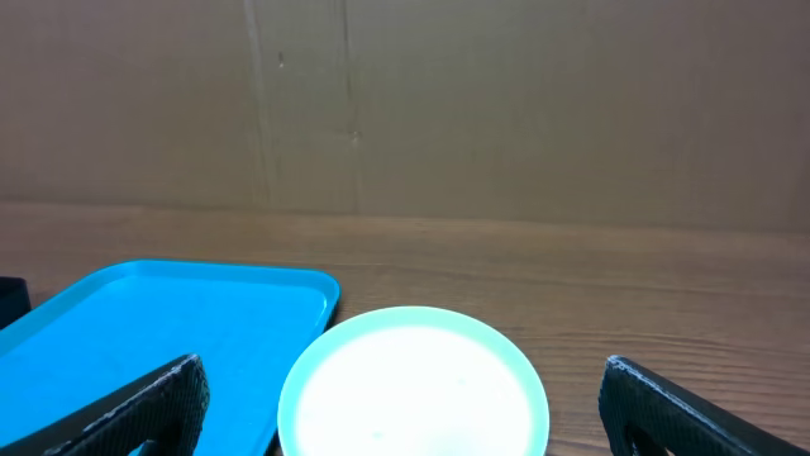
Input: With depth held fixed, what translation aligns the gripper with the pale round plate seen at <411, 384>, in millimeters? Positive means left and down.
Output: [-7, +173]
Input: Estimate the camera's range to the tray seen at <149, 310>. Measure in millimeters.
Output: 429
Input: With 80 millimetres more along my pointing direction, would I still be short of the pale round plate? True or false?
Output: true
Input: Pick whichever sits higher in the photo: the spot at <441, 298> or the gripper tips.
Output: the spot at <441, 298>
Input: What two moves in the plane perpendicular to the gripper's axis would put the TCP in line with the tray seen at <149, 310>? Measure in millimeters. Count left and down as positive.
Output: [+267, +188]
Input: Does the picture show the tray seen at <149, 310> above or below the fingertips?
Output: above
